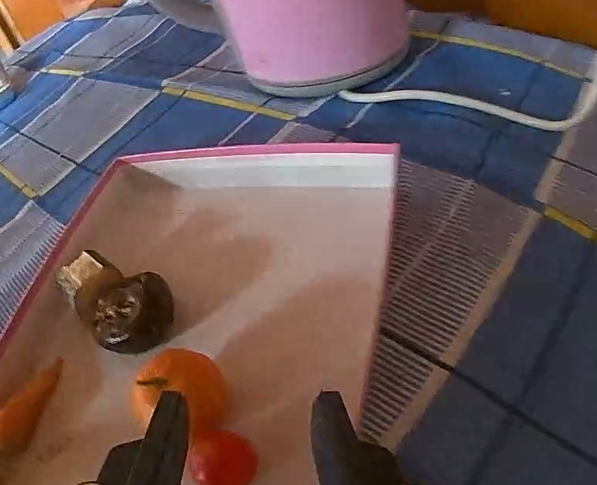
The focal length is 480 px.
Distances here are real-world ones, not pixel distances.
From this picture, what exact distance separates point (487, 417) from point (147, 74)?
444mm

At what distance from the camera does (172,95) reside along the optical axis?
410mm

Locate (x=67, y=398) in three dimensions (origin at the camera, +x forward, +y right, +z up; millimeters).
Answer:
(214, -117, -79)

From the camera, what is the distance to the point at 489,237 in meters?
0.229

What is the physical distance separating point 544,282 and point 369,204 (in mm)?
100

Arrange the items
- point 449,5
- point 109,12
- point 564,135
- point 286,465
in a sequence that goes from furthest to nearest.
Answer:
point 109,12
point 449,5
point 564,135
point 286,465

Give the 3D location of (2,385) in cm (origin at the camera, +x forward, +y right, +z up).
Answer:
(21.0, -15.6, -7.5)

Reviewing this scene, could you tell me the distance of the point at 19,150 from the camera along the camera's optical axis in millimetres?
443

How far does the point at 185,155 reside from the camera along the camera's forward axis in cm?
28.8

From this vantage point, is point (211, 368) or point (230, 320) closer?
point (211, 368)

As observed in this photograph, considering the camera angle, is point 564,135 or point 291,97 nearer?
point 564,135

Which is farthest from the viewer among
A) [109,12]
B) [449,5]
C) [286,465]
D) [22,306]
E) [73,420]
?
[109,12]

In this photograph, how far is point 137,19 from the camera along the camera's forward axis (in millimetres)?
625

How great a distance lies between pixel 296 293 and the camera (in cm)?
22.8

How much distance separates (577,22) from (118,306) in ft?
1.376

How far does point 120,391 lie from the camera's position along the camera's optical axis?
0.211 m

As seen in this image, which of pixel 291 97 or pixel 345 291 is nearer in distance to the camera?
pixel 345 291

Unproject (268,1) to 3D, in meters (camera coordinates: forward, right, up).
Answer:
(0.298, -0.017, 0.166)

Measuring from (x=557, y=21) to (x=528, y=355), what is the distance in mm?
322

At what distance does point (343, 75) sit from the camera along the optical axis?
0.330 m

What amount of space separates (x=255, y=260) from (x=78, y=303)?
0.314 ft

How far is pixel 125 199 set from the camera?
303 millimetres

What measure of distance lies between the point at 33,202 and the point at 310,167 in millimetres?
248
